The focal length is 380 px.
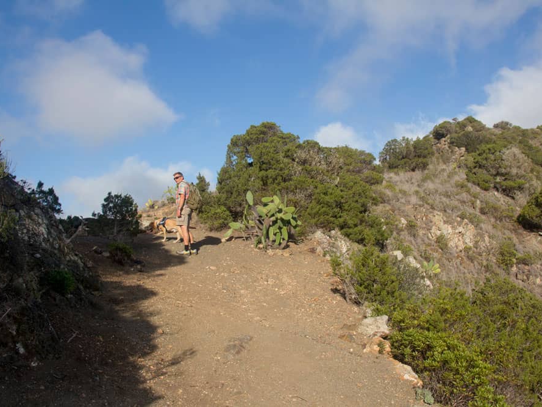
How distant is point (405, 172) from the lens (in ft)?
76.3

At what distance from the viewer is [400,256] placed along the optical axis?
1148 centimetres

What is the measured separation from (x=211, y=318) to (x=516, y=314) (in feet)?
17.5

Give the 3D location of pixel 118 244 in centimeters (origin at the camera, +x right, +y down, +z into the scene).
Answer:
(-336, 92, 829)

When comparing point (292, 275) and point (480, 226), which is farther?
point (480, 226)

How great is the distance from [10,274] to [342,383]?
395 cm

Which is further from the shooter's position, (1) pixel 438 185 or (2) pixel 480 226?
(1) pixel 438 185

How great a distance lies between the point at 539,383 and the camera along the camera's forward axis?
4843 millimetres

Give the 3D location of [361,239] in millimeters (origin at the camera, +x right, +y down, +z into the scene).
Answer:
(2896, 1155, 12040)

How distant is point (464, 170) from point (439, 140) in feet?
35.5

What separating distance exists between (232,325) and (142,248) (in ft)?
18.9

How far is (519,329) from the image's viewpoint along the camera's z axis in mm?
5963

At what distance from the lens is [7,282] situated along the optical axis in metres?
3.94

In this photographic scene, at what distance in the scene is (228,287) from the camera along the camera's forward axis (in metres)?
7.62

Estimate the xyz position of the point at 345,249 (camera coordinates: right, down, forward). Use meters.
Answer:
(2.15, 1.33, 10.74)

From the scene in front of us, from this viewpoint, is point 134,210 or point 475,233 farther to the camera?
point 475,233

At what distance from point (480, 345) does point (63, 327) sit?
539 centimetres

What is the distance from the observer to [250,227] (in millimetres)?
11494

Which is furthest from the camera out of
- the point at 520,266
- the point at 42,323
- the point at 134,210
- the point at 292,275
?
the point at 520,266

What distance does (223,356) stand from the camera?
4.77 meters

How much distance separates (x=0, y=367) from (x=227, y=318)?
3.25 m

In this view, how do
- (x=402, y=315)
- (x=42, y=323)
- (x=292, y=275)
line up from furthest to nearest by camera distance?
(x=292, y=275)
(x=402, y=315)
(x=42, y=323)

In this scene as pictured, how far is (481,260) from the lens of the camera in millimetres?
13958
